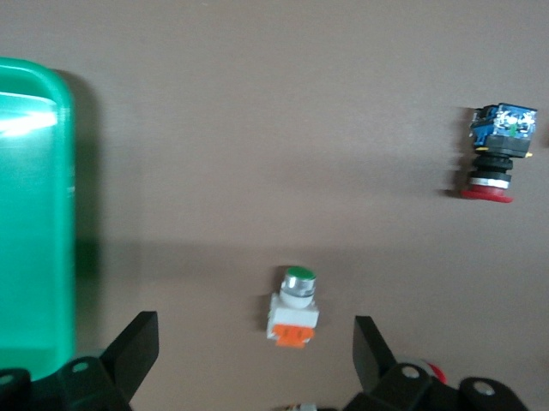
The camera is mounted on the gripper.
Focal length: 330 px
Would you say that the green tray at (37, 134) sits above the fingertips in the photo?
Yes
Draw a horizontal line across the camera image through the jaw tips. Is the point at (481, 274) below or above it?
Above
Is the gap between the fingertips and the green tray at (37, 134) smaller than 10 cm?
No
